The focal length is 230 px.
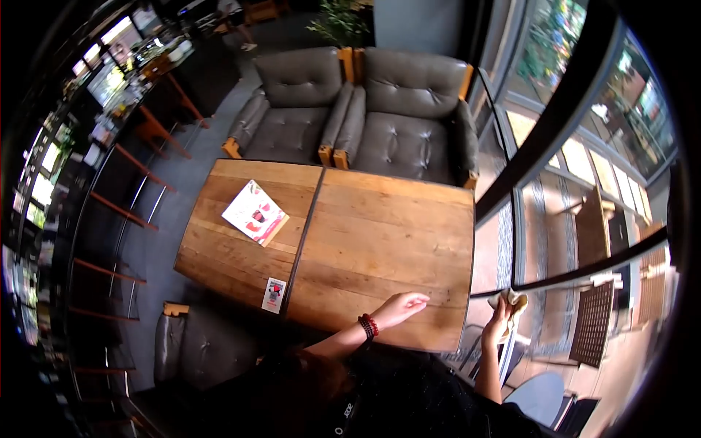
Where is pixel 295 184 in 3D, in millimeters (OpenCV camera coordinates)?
(-185, -128, 893)

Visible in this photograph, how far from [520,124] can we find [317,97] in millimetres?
1555

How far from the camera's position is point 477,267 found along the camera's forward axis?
4.684 feet

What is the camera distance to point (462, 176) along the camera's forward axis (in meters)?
0.958

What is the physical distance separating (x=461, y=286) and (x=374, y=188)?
19.01 inches

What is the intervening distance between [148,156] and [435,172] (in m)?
3.084

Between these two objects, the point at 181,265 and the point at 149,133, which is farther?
the point at 149,133

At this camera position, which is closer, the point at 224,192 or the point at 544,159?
the point at 544,159

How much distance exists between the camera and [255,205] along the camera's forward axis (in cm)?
71.3

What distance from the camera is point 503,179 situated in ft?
2.237

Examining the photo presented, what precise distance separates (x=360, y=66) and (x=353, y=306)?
4.089ft

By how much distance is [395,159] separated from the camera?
117.4 centimetres

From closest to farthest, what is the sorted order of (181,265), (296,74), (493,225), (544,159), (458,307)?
(544,159) → (458,307) → (181,265) → (296,74) → (493,225)

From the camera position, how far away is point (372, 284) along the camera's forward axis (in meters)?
0.711

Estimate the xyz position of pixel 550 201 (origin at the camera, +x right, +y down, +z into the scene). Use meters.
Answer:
(2.090, -0.147, 1.515)

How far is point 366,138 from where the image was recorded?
125.4 cm

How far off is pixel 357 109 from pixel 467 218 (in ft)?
2.715

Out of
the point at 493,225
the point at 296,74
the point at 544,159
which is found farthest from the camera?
the point at 493,225

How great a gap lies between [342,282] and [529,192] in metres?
2.098

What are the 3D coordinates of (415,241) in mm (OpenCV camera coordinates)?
(257, 89, 748)

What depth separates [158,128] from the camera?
1617 mm

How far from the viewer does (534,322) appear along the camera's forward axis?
3.961 ft
